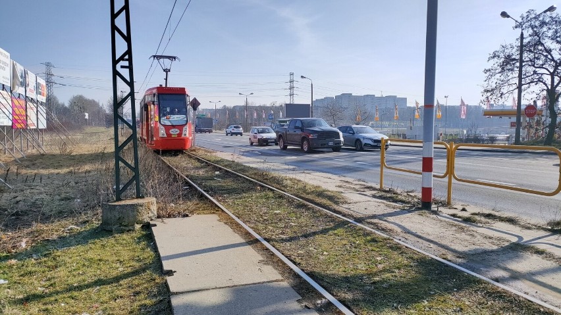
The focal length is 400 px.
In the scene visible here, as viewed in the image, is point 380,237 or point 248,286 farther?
point 380,237

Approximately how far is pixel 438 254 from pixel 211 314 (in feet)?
10.1

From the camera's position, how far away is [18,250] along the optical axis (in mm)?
5426

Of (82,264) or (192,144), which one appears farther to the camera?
(192,144)

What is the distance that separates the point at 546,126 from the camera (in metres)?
30.8

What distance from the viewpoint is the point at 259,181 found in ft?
37.9

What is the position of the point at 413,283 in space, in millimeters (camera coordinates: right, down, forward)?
(1388, 1316, 4129)

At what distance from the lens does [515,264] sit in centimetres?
471

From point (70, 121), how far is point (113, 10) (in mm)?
74142

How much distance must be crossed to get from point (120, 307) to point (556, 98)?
3548 cm

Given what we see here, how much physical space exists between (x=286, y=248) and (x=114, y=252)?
2.29 m

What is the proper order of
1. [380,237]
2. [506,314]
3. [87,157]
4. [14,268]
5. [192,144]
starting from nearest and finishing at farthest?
[506,314]
[14,268]
[380,237]
[87,157]
[192,144]

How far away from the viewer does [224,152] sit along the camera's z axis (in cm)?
2450

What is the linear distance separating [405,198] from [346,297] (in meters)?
5.56

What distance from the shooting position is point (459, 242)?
5.61 metres

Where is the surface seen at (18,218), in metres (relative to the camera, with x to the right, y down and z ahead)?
(-4.83, 1.13, 7.29)

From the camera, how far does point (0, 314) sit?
11.5ft

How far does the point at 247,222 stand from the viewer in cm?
689

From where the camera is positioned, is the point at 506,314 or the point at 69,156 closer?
the point at 506,314

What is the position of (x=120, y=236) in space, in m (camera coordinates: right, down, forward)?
(-2.42, 1.19, 5.98)

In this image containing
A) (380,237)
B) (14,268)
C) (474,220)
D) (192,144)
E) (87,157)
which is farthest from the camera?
(192,144)

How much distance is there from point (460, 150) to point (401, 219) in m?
21.4

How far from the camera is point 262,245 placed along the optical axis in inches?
215
